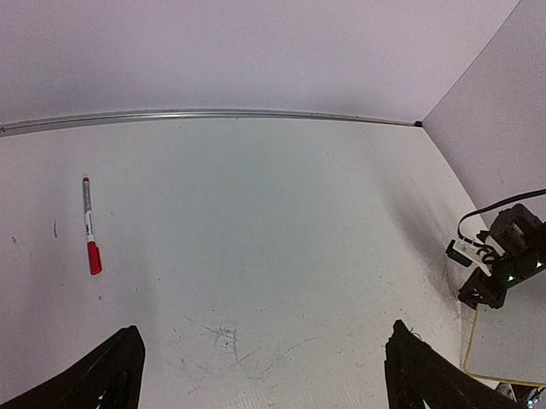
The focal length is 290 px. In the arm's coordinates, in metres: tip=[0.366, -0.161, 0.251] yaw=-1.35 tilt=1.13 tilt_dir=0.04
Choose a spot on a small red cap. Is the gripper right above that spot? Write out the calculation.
Small red cap: at (95, 266)
Spot straight below the gripper: (190, 371)
Gap right in the picture ≈ -0.130 m
Gap up in the picture ≈ 0.104 m
Picture right, in the arm's axes = (cos(yaw), sin(yaw)) = (cos(-1.35), sin(-1.35)) = (0.219, -0.976)
Picture up, in the arm's axes = (-sin(yaw), cos(yaw)) = (0.976, 0.219)
Move = gap right · picture right + gap up · picture up = -0.130 · (0.219, -0.976) + 0.104 · (0.976, 0.219) = (0.073, 0.150) m
Goal = tip + move = (0.366, -0.161) + (0.073, 0.150) = (0.439, -0.011) m
Length of the move = √(0.073² + 0.150²) = 0.167 m
Lined up (within 0.02 m)? 0.167 ≥ 0.02, so no
